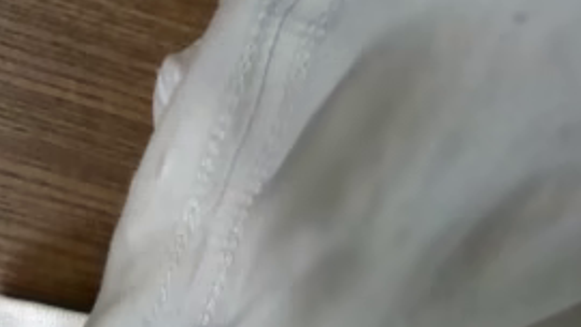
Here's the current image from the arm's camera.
Using depth, how far is the point at 194,171 from the point at 545,171 in millimeters? Reply in plain English. Best guess: 68 millimeters.
Using depth, how far is the point at 48,97 from the point at 91,216 in millimeters? Reply in plain English. Best guess: 25 millimeters.
Using depth, how far is the point at 450,57 from the point at 39,177 in millimeters? Reply in plain English. Best guess: 81 millimeters.
Depth reading at the point at 545,171 in millimeters? Reply in plain English. Maybe 146 millimeters.
What's the depth of the point at 48,97 in this frame in millimeters? Reply in plain English. That's 127 millimeters.
Tell me the distance from the viewpoint to the point at 91,216. Report lengths in millimeters. Reply in plain English. Close to 136 millimeters.
